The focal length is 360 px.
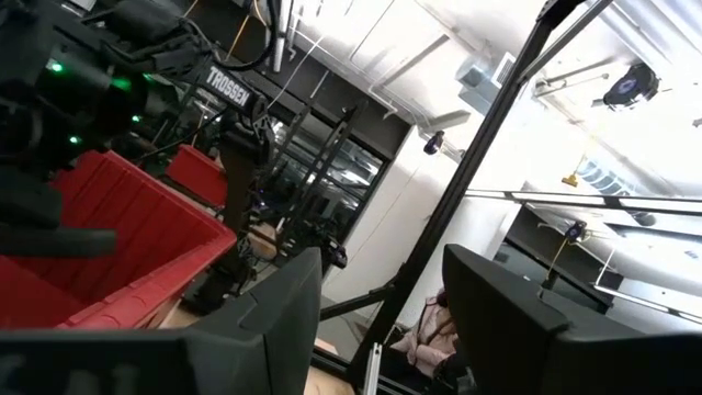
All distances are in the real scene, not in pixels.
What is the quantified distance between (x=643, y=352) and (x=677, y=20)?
2352 mm

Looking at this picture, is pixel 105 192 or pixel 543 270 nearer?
pixel 105 192

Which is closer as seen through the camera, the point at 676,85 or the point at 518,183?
the point at 676,85

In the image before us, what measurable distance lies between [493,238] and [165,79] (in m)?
4.801

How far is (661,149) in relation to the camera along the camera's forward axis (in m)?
2.932

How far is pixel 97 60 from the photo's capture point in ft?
0.905

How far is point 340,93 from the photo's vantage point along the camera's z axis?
5177 mm

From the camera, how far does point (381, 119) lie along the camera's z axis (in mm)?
5369

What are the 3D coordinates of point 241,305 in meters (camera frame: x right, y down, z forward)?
(-0.021, 0.020, 0.068)

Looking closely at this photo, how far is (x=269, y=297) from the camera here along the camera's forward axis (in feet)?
0.234

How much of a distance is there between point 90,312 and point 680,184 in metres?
4.352

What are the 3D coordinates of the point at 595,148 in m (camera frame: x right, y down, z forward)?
(2.290, -0.501, 3.334)

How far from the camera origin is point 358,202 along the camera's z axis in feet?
17.336

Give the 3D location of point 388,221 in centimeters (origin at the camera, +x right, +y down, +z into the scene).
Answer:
(50.3, 27.8, 506.0)

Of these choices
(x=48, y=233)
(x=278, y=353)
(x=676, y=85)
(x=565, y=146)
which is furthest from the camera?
(x=565, y=146)

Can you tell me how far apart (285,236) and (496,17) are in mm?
2387

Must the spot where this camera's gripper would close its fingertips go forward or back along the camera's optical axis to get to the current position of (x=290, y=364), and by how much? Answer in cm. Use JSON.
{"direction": "back", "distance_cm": 3.9}

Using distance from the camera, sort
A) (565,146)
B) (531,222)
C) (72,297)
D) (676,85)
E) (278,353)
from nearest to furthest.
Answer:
(278,353) → (72,297) → (676,85) → (565,146) → (531,222)

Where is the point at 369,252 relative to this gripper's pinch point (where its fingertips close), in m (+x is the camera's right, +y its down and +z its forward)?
(0.210, 0.703, 4.898)

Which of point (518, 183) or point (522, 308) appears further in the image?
point (518, 183)

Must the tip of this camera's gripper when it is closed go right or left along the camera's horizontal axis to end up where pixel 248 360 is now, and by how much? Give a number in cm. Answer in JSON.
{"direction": "left", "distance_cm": 2.5}

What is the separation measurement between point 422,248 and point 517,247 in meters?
5.287

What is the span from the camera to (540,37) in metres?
0.909

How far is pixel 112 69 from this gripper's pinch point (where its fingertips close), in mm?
303

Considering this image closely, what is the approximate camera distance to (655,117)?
2.671 metres

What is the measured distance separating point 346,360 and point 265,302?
2.941 ft

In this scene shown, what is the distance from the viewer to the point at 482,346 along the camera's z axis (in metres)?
0.081
